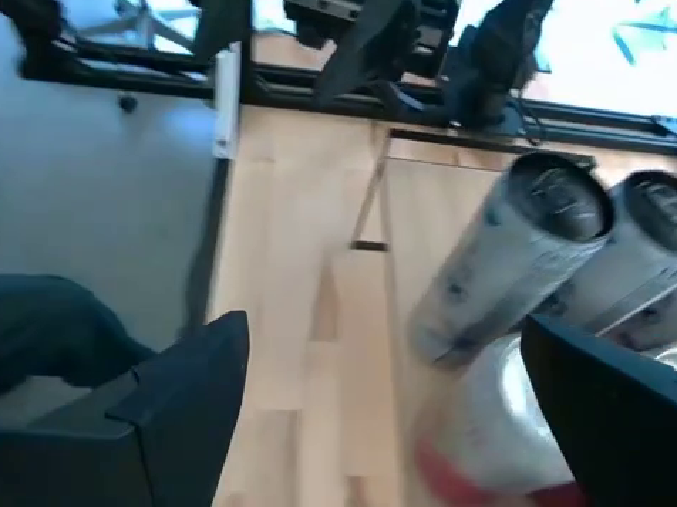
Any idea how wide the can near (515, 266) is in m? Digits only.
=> 0.054
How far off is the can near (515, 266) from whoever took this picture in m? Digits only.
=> 0.217
